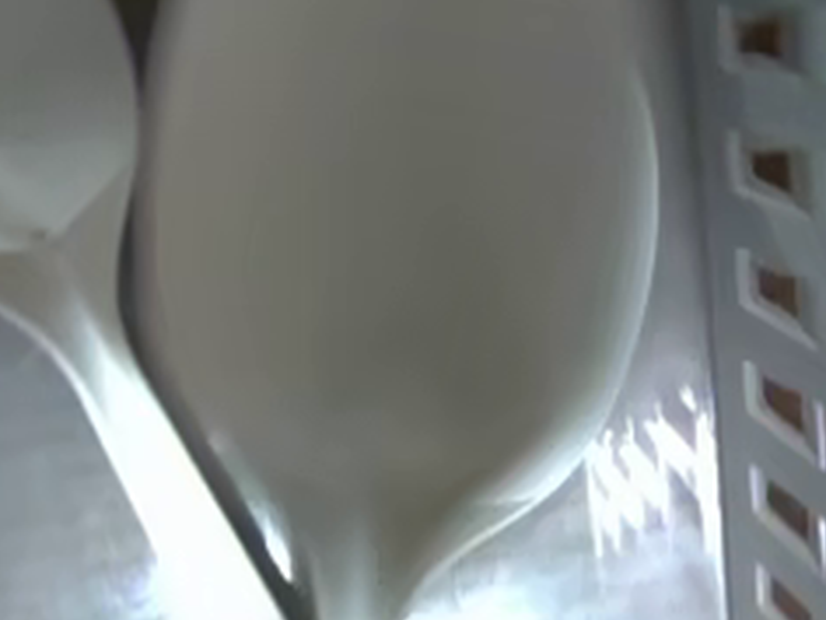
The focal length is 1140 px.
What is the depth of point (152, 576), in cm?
14.1
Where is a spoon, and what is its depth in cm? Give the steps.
Position in the image: (400, 176)
Opposite edges: (155, 346), (631, 346)
Apparent size = 631 - 155 = 476 px
True size ≈ 5.6 cm
Depth = focal length × true size / apparent size = 1140 × 5.6 / 476 = 13.4 cm
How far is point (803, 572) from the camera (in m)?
0.13
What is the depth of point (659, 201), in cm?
13.4
